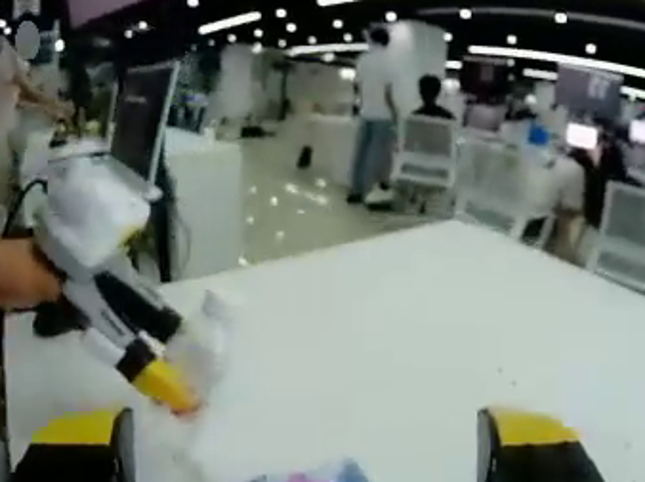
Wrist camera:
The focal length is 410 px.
The breadth of the bottle is about 0.04 m.
The distance between the camera and the bottle comes out to 0.29 m.
